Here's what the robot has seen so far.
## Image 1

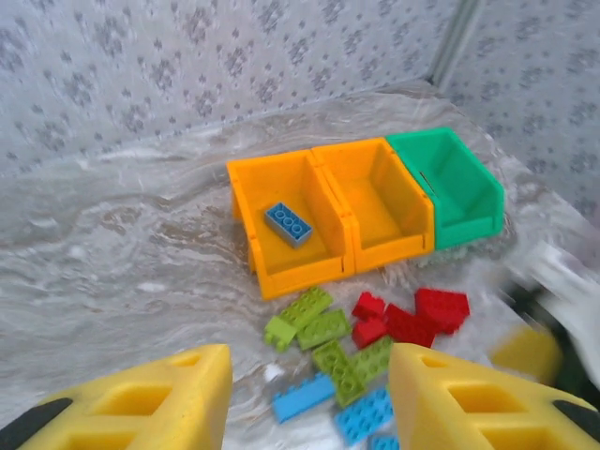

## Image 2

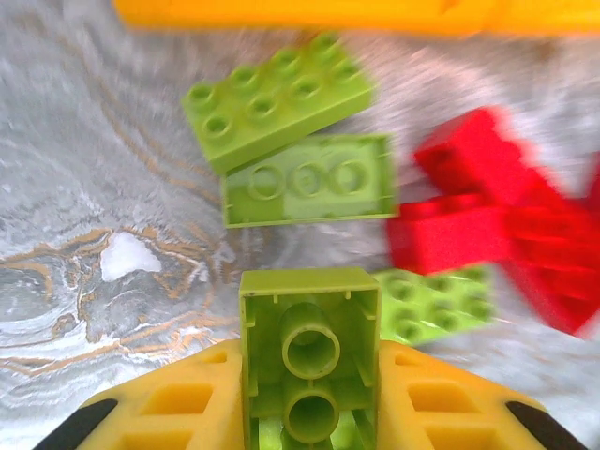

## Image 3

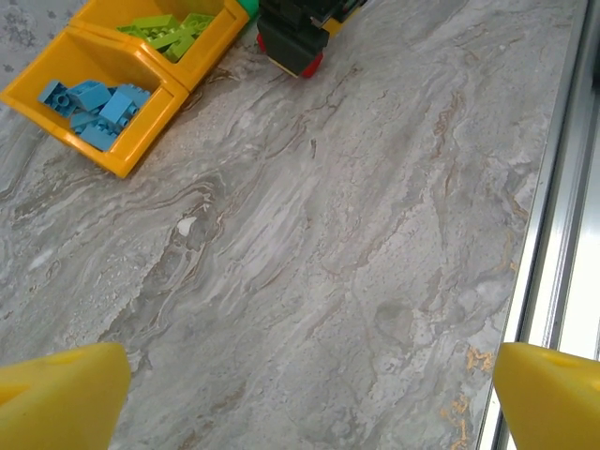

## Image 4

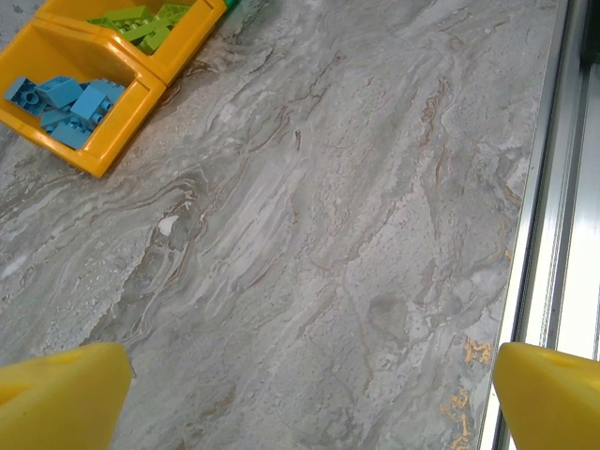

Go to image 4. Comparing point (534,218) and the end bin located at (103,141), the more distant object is the end bin located at (103,141).
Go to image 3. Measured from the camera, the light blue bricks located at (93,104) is 0.404 m away.
